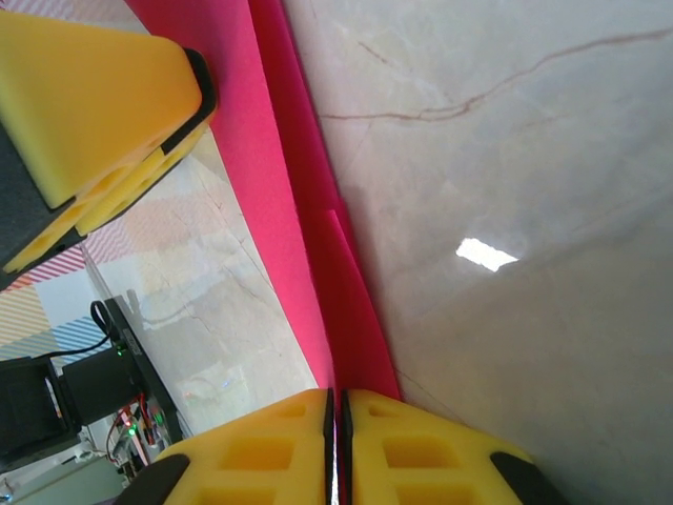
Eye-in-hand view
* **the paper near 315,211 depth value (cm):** 8.0
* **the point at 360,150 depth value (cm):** 7.1
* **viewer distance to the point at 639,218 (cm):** 4.1
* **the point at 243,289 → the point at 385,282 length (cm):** 7.2
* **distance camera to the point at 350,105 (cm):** 7.0
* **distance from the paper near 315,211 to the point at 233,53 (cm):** 3.9
